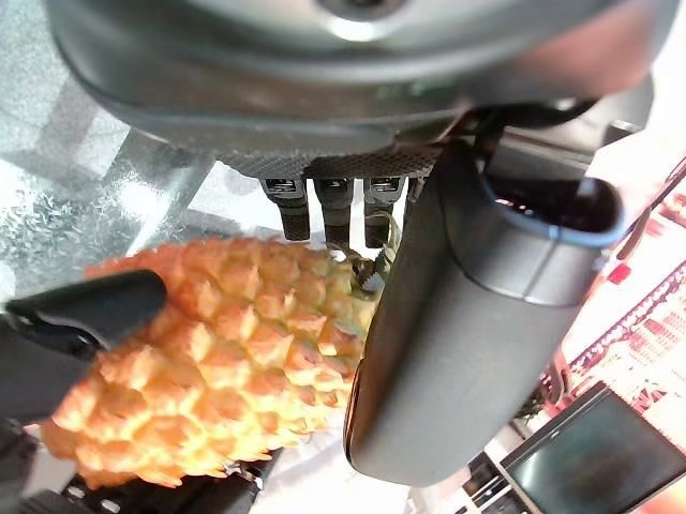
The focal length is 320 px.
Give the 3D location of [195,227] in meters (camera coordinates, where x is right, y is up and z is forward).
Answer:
(-0.144, 0.038, 0.289)

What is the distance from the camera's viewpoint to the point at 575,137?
52 millimetres

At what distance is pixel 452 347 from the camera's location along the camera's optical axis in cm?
5.8

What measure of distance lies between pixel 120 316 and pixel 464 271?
0.371 feet

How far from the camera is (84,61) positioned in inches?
1.85

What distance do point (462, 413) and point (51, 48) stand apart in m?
0.26

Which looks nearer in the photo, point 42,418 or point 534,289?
point 534,289

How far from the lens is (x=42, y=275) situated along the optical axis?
24.8 cm

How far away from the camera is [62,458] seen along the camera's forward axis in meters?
0.12

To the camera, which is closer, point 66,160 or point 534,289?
point 534,289

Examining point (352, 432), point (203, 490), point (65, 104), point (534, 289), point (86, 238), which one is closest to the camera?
point (534, 289)

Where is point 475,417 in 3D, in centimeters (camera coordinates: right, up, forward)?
(2.5, -3.1, 6.9)

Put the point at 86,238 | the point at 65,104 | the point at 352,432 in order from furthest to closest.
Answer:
the point at 86,238, the point at 65,104, the point at 352,432

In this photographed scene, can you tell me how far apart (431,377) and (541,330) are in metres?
0.02

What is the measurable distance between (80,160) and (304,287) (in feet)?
0.65

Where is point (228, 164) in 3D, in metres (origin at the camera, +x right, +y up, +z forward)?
(-0.039, 0.032, 0.097)

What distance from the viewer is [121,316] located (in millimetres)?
109

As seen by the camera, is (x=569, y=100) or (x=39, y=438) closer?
(x=569, y=100)

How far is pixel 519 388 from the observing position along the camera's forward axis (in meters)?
0.06

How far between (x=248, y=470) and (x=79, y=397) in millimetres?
84

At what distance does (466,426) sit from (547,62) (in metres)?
0.07

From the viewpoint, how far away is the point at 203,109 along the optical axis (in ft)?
0.17

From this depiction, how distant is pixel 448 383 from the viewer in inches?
2.51
